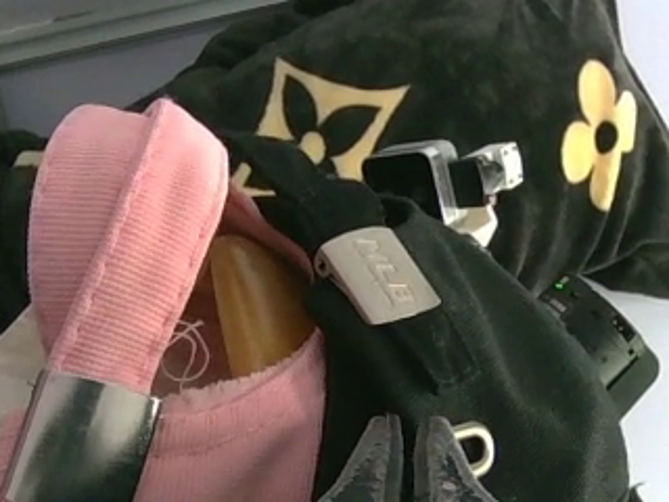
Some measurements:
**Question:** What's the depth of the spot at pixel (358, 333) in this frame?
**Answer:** 16.9 cm.

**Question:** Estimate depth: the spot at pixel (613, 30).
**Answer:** 72.5 cm.

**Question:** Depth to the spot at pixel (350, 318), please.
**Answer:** 17.1 cm.

